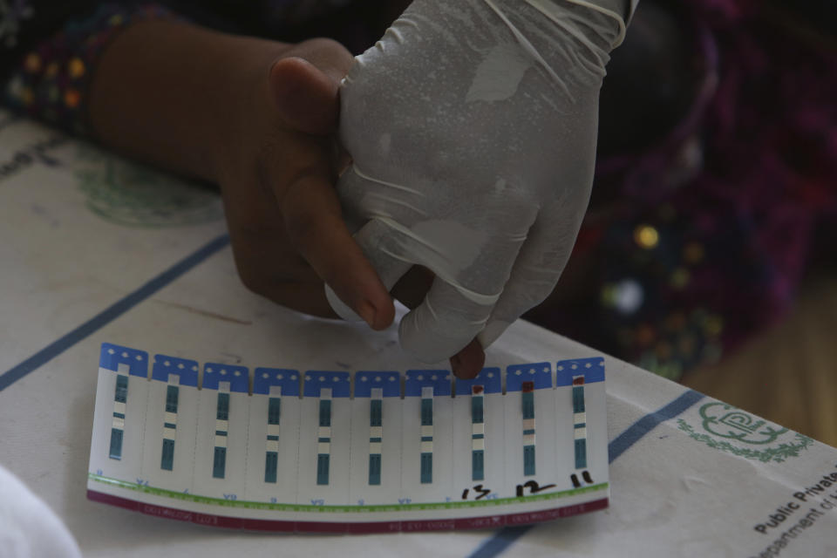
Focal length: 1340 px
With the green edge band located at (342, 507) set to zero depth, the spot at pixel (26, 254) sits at 9 cm.
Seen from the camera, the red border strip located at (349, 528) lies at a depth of 39 cm.
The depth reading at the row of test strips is 41 cm.
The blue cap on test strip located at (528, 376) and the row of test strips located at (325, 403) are 6 cm apart.
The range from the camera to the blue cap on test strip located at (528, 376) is 42 cm.
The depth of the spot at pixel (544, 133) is 38 cm.
